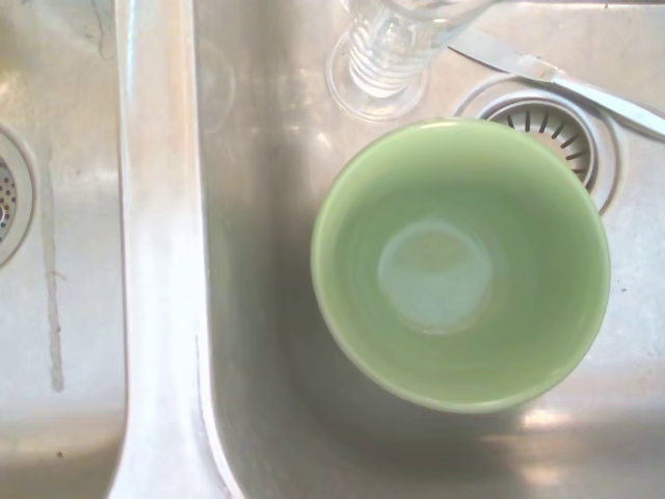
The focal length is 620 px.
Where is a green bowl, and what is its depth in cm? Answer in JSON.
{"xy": [457, 260], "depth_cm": 40.4}
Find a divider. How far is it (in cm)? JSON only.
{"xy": [157, 260], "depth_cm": 21.7}
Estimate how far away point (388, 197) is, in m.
0.371
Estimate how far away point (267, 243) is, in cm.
36.5
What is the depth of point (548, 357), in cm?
34.4
